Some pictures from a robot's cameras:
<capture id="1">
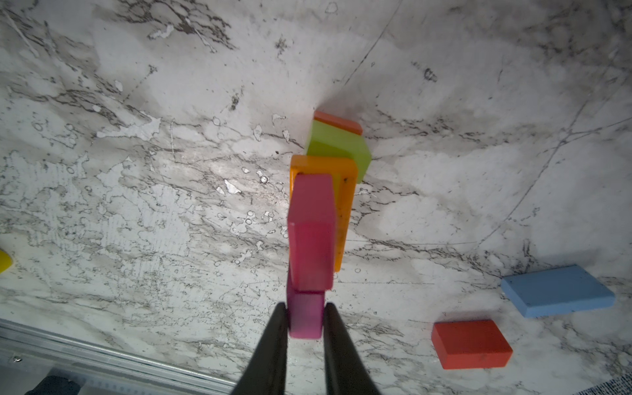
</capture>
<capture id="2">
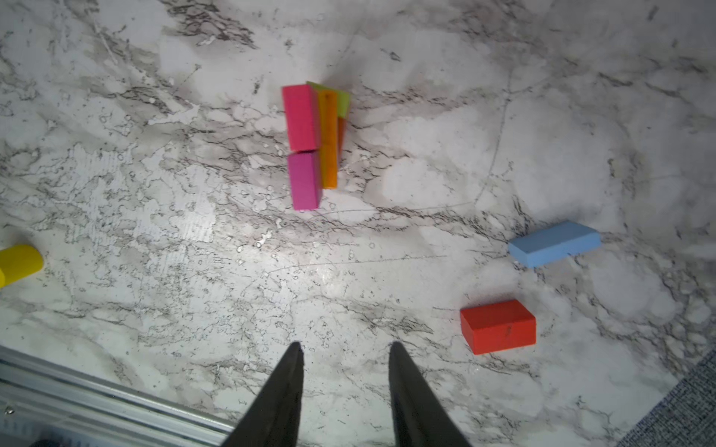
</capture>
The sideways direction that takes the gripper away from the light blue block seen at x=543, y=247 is left.
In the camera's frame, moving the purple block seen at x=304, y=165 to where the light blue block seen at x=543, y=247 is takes 19.4 cm to the right, 5.2 cm down and 8.1 cm forward.
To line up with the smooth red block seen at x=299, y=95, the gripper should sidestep left.
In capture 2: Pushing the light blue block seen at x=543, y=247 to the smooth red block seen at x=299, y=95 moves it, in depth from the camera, closer
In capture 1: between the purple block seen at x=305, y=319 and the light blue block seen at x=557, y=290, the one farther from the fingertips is the light blue block.
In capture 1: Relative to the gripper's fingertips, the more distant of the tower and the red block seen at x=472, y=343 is the red block.
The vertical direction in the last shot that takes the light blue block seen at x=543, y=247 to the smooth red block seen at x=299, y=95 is up.
